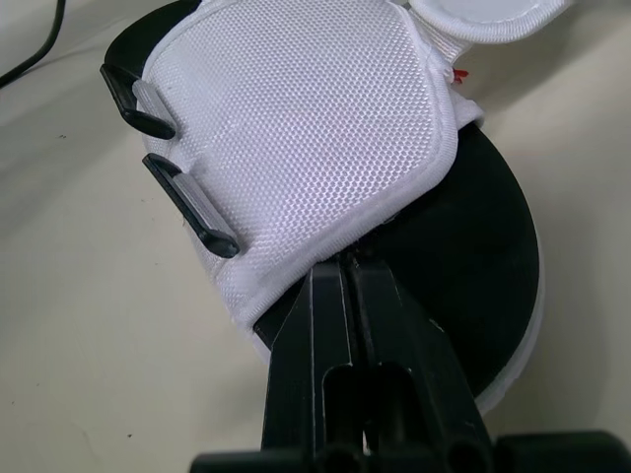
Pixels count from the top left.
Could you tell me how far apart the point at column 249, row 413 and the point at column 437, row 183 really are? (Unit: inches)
3.2 in
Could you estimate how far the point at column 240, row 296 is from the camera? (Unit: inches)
3.9 in
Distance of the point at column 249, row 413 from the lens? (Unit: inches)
4.3 in
